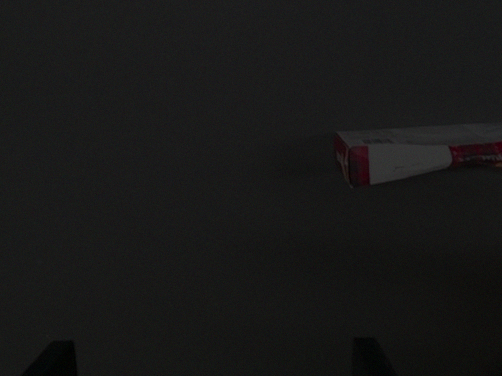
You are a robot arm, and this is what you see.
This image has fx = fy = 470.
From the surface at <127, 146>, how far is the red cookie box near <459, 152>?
Roughly 356 mm in a straight line.

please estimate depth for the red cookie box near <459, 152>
It's about 427 mm away.

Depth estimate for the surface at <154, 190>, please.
567 mm.

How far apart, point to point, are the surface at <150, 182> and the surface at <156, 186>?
Straight line: 9 mm.

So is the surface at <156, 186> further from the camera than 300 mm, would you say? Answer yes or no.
yes

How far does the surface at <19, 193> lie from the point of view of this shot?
Looks like 577 mm.

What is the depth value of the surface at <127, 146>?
Somewhere near 553 mm.

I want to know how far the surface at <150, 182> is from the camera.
Its depth is about 564 mm.

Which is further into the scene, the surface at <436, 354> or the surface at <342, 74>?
That's the surface at <436, 354>.

